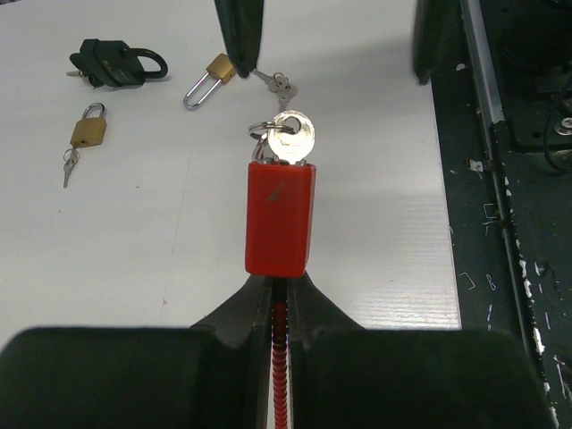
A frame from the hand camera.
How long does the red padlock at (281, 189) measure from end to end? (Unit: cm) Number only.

3.0

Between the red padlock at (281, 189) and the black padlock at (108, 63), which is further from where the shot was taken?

black padlock

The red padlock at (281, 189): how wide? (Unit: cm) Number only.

1.7

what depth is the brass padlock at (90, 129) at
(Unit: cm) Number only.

39.4

